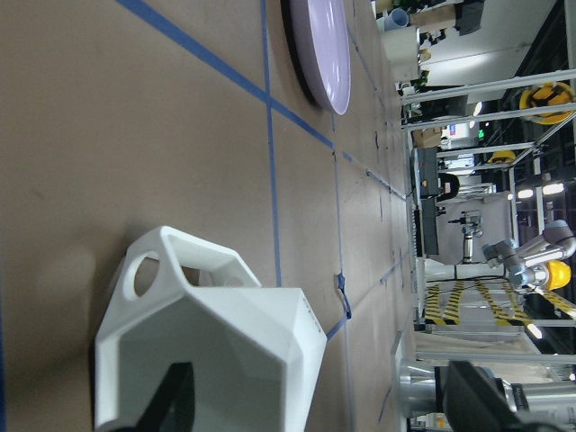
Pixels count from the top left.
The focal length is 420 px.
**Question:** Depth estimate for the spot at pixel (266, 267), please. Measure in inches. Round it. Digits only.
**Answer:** 13

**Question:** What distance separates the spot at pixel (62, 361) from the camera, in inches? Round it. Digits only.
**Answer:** 6

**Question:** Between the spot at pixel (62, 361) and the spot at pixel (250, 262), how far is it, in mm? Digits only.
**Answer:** 162

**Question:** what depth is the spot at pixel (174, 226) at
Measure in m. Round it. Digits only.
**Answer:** 0.21

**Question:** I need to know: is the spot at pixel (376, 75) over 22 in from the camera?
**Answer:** yes

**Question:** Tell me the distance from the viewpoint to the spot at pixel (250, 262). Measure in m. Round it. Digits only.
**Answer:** 0.30

